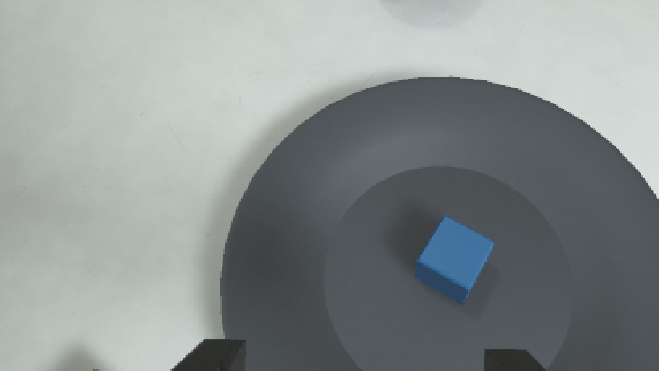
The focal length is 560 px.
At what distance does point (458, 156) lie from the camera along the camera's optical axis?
0.285 m

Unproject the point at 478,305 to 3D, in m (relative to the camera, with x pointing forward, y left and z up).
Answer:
(0.253, -0.068, -0.054)

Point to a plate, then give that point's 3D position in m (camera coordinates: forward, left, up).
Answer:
[407,339], at (0.249, -0.035, -0.068)

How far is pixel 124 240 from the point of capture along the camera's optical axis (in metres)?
0.288

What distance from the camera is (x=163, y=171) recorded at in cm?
30.4

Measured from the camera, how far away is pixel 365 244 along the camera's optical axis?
271mm

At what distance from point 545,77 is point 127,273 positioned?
0.810ft

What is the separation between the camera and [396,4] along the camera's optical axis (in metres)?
0.345

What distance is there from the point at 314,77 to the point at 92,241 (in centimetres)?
14.7

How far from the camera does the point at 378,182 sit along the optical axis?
28.5cm

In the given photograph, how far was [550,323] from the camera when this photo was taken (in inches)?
9.69

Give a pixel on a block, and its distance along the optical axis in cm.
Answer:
(452, 259), 23.7 cm

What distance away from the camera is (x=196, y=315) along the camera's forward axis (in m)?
0.267

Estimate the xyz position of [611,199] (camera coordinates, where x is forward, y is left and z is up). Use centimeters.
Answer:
(25.6, -13.3, -0.7)
